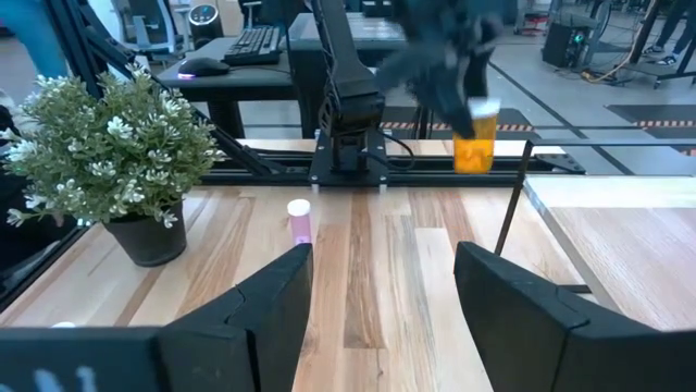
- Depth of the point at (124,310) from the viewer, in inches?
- It's 14.6 in away.
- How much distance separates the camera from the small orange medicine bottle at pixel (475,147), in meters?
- Somewhere near 0.361 m.
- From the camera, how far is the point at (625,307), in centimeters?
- It's about 19.2 cm away.
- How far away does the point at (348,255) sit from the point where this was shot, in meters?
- The point at (348,255) sits about 0.441 m away.
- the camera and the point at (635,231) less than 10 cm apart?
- No.
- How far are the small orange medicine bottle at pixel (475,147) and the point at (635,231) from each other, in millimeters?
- They're about 156 mm apart.
